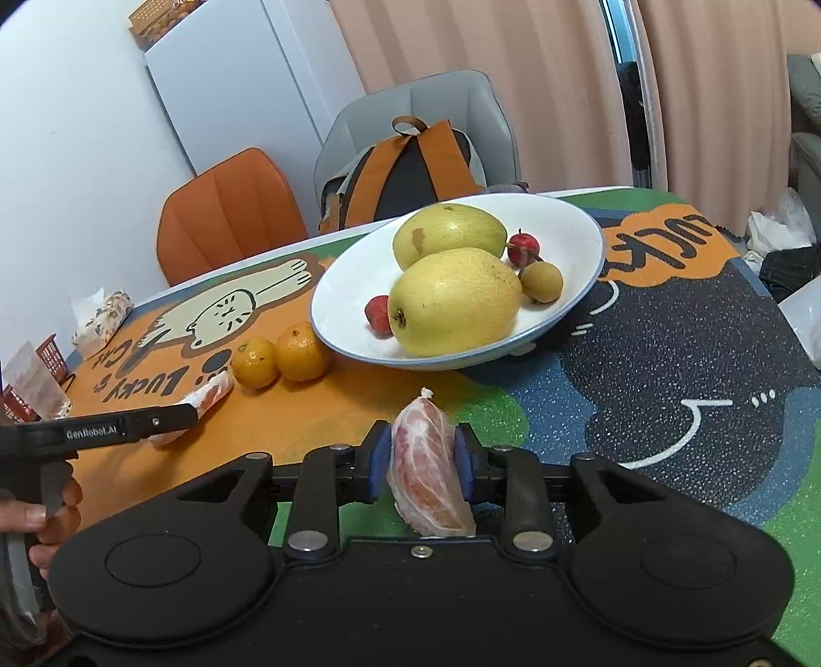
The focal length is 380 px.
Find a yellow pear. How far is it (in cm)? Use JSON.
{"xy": [457, 299], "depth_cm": 18.3}
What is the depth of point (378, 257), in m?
0.32
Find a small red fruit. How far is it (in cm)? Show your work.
Location: (377, 307)
Edges: (375, 296), (379, 335)
Size in pixels = √((379 - 375)² + (335 - 296)²) = 39 px
Actual size ≈ 2.6 cm
Distance from the camera = focal length × actual size / size in pixels = 380 × 2.6 / 39 = 25.3 cm
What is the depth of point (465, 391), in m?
0.21
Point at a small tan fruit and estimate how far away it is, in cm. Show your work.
Location: (543, 281)
Edges: (541, 261), (541, 302)
Size in pixels = 302 - 261 = 41 px
Actual size ≈ 2.5 cm
Distance from the camera = focal length × actual size / size in pixels = 380 × 2.5 / 41 = 23.2 cm
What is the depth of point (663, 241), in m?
0.26
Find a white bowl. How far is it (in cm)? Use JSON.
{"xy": [366, 272], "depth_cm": 30.5}
